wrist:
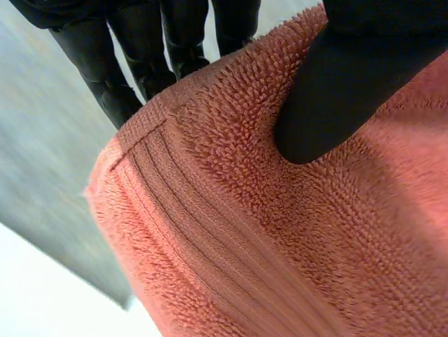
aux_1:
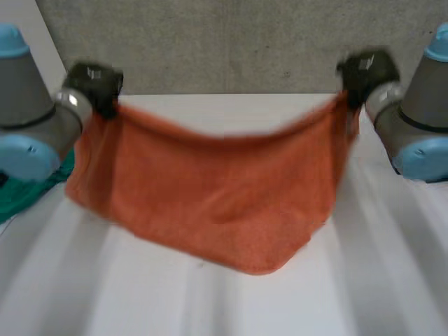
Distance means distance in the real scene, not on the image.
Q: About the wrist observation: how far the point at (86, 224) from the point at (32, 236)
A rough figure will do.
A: 0.10 m
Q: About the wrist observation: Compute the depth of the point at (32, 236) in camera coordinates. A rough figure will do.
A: 0.53 m
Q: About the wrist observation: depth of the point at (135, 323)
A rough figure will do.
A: 0.57 m
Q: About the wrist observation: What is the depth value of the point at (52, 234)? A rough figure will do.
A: 0.53 m
